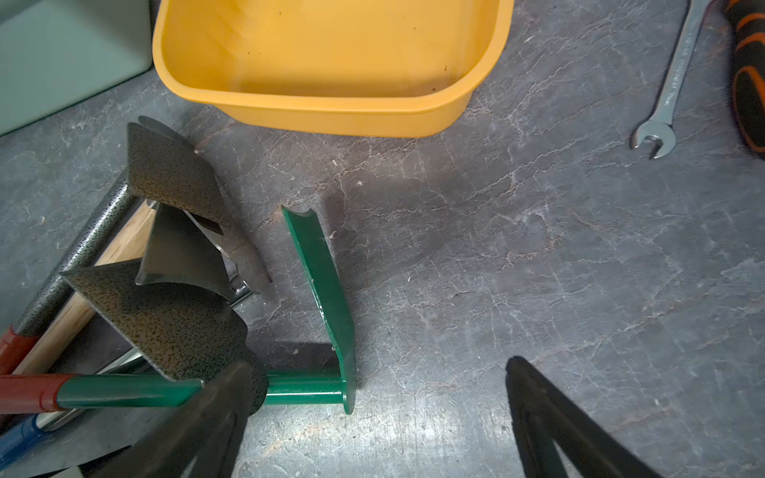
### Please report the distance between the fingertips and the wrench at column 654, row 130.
24.6 centimeters

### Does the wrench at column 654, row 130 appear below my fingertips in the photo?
no

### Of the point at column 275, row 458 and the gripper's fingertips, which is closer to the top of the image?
the gripper's fingertips

